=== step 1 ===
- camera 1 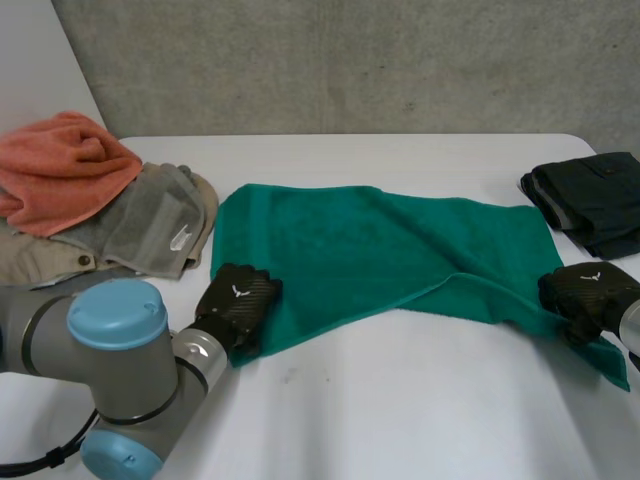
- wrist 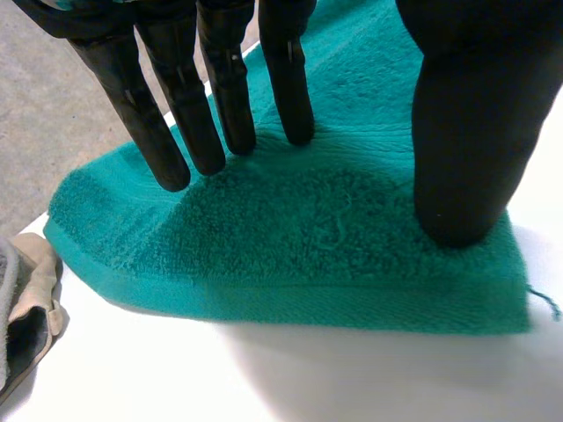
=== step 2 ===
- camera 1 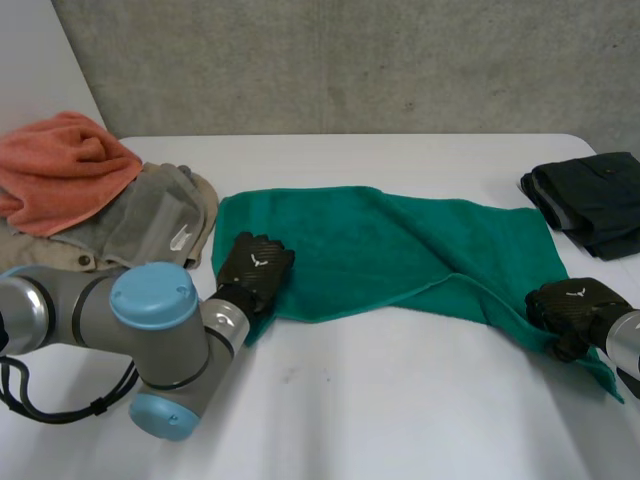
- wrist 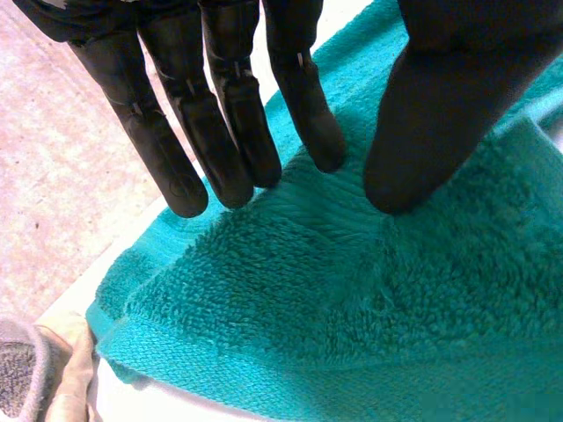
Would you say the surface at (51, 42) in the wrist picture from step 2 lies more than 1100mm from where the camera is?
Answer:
No
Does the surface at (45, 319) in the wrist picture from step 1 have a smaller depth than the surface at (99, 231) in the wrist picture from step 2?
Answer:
Yes
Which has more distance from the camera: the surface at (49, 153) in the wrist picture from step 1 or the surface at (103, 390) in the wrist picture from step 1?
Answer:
The surface at (49, 153) in the wrist picture from step 1
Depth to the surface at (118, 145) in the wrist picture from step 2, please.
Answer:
Around 576mm
